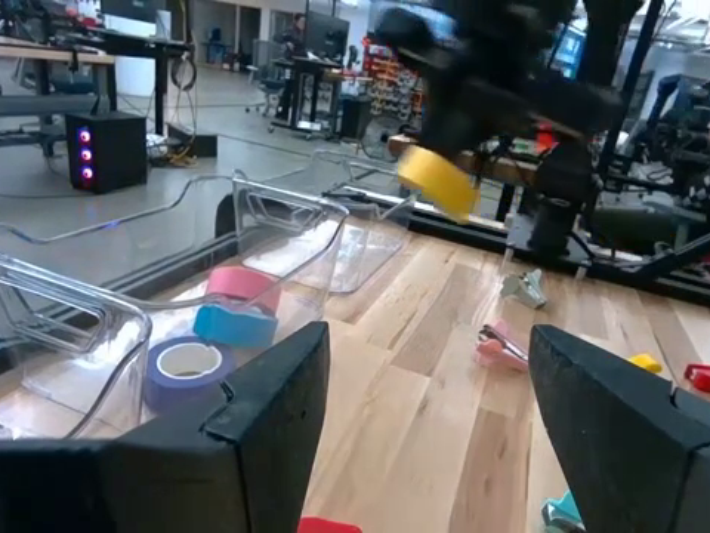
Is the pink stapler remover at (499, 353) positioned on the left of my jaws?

no

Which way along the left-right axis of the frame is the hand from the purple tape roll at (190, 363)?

right

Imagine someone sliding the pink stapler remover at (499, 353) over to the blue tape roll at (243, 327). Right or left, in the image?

left

